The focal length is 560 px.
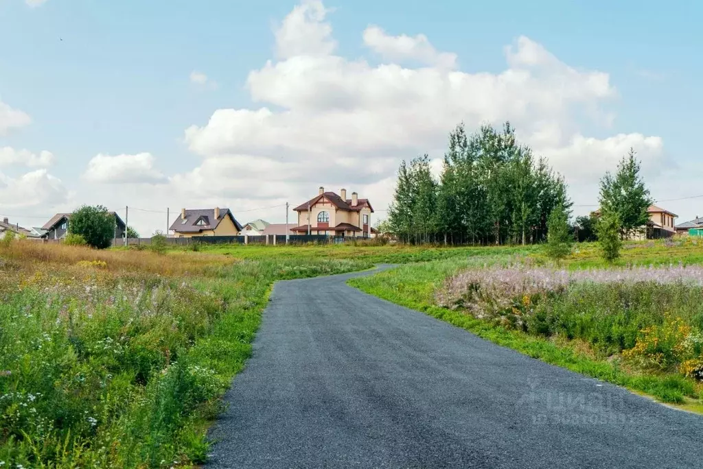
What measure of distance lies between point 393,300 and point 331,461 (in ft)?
56.4

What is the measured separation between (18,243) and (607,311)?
2712 cm

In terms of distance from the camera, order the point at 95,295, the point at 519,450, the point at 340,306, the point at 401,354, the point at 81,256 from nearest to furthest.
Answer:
1. the point at 519,450
2. the point at 401,354
3. the point at 95,295
4. the point at 340,306
5. the point at 81,256

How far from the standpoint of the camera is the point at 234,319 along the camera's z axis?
15.9 metres

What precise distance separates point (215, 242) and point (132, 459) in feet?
242

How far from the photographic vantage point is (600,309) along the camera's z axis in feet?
41.0

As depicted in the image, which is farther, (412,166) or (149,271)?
(412,166)

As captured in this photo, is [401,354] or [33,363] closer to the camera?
[33,363]

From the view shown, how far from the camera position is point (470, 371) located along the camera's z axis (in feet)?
33.1

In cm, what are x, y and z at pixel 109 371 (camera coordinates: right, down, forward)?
(-369, 209, 853)

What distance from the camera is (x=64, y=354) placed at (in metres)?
8.03

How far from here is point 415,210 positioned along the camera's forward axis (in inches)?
2817

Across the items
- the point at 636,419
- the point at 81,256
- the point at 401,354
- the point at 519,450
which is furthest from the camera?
the point at 81,256

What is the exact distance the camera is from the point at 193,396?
302 inches

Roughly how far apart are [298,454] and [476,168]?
68.9 metres

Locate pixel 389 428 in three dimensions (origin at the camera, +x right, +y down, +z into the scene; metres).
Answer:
(0.46, 2.33, 6.69)

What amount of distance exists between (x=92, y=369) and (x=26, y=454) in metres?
2.55

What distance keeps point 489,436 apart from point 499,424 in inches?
21.0

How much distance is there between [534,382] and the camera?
9.31m

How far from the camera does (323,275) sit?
41750mm

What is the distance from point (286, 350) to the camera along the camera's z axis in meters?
12.0

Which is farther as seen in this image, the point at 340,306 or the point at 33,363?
the point at 340,306

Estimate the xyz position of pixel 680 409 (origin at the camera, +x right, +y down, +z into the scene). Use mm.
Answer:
(4690, 2499, 7965)
